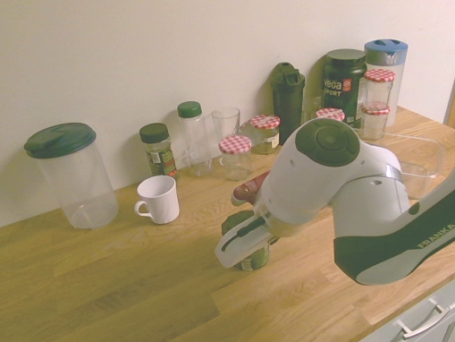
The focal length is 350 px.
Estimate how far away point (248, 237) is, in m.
0.50
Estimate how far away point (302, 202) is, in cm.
42.8
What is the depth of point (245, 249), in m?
0.50
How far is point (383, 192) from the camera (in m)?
0.41
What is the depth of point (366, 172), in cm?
42.0
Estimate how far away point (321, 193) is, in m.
0.41
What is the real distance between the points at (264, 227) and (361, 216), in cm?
15.6
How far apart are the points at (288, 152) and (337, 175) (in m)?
0.06
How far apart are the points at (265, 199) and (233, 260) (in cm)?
11.2
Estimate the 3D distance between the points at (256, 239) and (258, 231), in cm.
1.2
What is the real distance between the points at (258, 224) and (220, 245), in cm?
7.0
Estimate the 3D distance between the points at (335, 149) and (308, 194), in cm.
6.2
